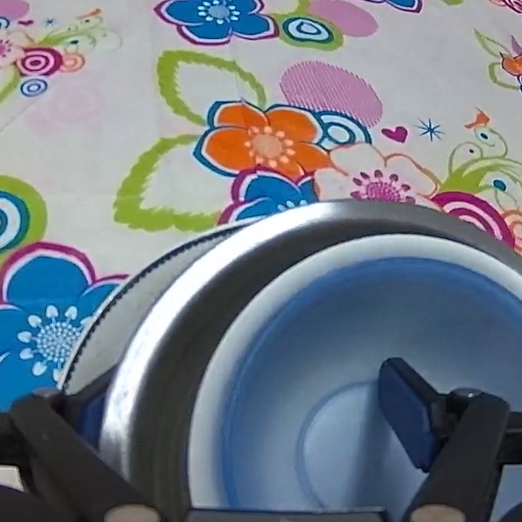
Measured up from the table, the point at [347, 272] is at 81 millimeters.
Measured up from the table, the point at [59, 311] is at 0 millimeters.
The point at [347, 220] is 83 millimeters above the table.
